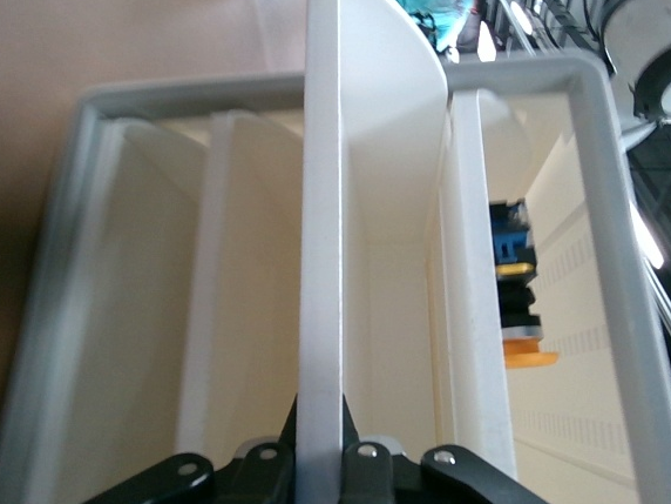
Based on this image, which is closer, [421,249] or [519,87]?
[519,87]

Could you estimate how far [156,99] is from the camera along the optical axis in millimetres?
252

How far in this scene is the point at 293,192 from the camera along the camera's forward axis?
0.922 ft

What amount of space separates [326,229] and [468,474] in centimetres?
7.7

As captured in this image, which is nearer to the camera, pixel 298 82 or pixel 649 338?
pixel 649 338

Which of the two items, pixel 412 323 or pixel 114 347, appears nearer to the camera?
pixel 114 347

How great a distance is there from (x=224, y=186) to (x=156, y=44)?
18.7 centimetres

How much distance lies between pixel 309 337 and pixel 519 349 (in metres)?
0.119

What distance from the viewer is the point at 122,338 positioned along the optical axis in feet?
0.825

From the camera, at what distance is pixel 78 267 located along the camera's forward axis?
0.770 feet

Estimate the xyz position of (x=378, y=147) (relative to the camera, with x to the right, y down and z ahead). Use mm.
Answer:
(25, -60, 259)

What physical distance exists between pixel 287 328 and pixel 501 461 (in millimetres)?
133

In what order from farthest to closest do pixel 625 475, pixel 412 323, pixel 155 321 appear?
1. pixel 412 323
2. pixel 155 321
3. pixel 625 475

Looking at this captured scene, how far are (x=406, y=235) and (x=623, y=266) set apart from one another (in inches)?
6.99

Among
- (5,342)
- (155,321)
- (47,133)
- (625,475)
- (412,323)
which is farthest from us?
(412,323)

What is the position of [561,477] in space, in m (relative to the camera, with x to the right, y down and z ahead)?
(0.110, 0.110, 0.217)

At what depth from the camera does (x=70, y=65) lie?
25.8cm

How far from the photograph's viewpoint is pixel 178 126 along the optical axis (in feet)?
0.864

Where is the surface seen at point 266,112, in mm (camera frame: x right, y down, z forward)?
(-38, -78, 254)

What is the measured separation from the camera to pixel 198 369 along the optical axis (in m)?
0.207

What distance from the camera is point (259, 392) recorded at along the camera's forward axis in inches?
9.21

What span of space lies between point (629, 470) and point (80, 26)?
0.355m

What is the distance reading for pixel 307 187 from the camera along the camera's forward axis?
146 millimetres
